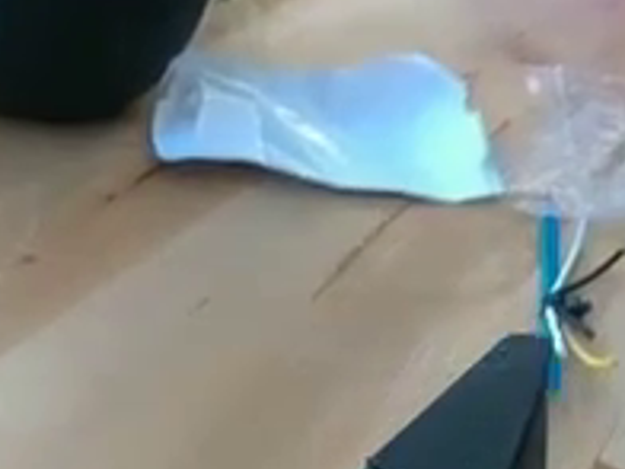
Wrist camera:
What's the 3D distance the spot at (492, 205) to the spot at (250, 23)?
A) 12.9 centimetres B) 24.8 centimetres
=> A)
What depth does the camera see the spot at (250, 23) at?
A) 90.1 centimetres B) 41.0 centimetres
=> B)
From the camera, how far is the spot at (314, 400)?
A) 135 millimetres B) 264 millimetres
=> B)
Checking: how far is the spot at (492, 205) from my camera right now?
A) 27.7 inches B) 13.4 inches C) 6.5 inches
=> B)
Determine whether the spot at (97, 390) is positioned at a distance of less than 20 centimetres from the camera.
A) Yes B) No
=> B)
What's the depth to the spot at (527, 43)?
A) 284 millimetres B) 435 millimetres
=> B)
